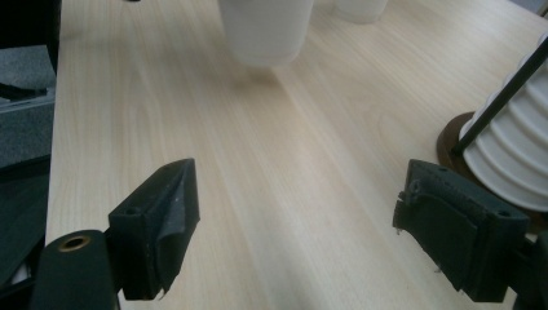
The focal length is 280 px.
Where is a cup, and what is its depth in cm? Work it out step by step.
Position in the image: (265, 23)
Edges: (225, 33), (305, 33)
Span in pixels = 305 - 225 = 80 px
Actual span ≈ 6.6 cm
Distance = focal length * actual span / span in pixels = 280 * 6.6 / 80 = 23.1 cm
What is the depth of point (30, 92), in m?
1.07
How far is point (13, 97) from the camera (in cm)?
103.8
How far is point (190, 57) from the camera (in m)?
0.28
